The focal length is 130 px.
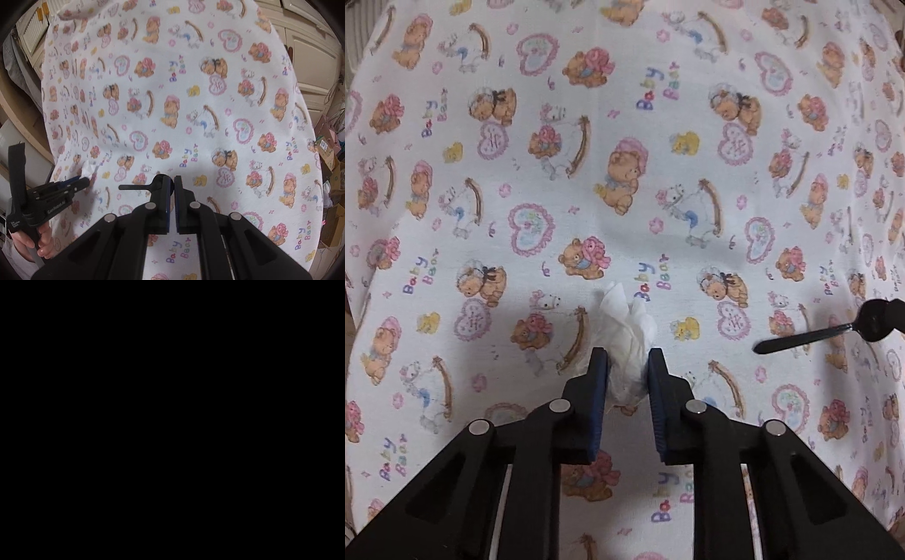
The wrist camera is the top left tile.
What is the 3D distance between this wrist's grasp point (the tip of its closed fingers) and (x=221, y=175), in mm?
71

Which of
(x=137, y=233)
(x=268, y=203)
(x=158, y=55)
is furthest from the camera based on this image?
(x=158, y=55)

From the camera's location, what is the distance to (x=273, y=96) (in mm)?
134

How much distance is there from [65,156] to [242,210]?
41.9 cm

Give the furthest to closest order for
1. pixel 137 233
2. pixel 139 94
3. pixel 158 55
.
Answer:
pixel 139 94, pixel 158 55, pixel 137 233

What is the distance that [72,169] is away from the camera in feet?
0.838

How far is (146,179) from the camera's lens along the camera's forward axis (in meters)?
0.191

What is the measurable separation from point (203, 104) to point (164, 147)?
0.292ft

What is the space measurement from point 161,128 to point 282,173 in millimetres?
194

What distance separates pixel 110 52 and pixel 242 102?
0.726 ft

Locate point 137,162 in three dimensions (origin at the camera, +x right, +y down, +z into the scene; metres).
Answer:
(-0.058, 0.027, 0.216)

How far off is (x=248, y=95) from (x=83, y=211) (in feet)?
1.082

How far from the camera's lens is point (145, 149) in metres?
0.217

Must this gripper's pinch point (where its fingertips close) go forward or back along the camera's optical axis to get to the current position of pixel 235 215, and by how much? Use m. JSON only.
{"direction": "back", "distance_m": 0.071}

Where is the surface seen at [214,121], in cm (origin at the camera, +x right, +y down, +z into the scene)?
(6.1, -3.4, 17.8)

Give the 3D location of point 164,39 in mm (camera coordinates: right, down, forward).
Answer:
(-10, -145, 138)

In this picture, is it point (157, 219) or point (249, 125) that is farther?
point (249, 125)

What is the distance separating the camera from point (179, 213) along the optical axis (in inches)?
2.58

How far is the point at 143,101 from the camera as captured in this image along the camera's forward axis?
7.36 inches

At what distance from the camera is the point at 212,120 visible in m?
0.178

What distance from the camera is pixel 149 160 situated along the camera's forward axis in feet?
0.688

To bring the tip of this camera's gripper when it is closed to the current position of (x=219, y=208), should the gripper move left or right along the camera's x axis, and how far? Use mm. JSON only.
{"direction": "right", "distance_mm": 57}

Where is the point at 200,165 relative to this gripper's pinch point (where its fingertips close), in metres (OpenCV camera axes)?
(0.037, -0.010, 0.044)

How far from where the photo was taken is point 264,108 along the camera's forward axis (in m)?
0.146

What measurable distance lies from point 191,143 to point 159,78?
104 mm

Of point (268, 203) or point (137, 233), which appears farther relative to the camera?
point (268, 203)

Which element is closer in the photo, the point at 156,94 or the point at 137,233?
the point at 137,233
